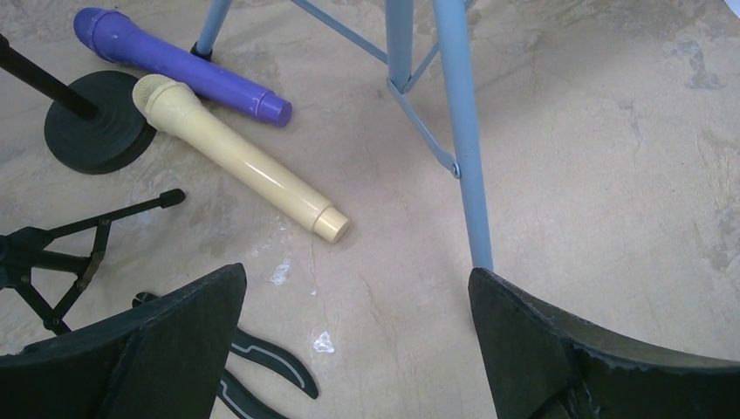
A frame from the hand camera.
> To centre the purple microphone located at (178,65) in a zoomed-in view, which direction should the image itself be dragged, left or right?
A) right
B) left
A
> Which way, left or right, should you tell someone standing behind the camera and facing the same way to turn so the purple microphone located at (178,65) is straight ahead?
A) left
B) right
A
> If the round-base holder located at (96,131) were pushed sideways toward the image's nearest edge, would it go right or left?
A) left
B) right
A
